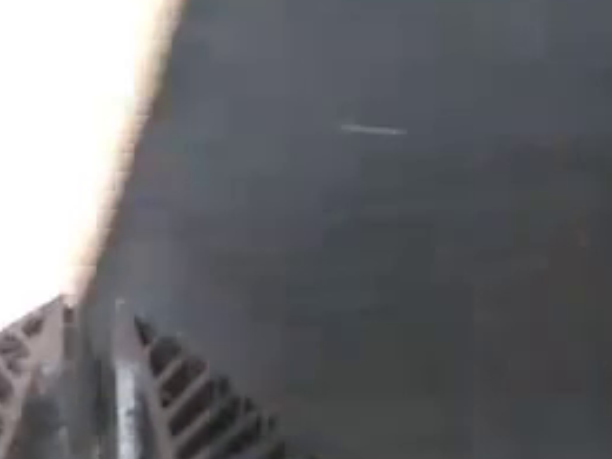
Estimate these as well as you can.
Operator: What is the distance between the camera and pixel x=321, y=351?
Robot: ~5.7in
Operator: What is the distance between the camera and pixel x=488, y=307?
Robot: ~5.7in
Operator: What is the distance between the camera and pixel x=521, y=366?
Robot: ~5.9in
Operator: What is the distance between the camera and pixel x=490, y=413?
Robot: ~5.9in
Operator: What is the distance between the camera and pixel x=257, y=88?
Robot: ~5.1in
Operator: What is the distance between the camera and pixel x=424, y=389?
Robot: ~5.9in
